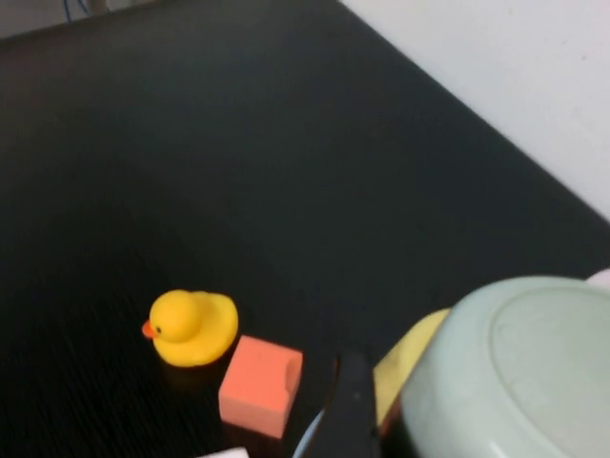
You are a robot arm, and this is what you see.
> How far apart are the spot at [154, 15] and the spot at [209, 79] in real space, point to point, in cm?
Around 10.0 cm, point to point.
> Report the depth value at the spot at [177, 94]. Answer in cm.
Roughly 44.9 cm.
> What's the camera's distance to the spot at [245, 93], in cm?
Around 45.6 cm.
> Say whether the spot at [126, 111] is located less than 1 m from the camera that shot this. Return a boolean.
true
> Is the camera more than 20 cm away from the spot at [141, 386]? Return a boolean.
true
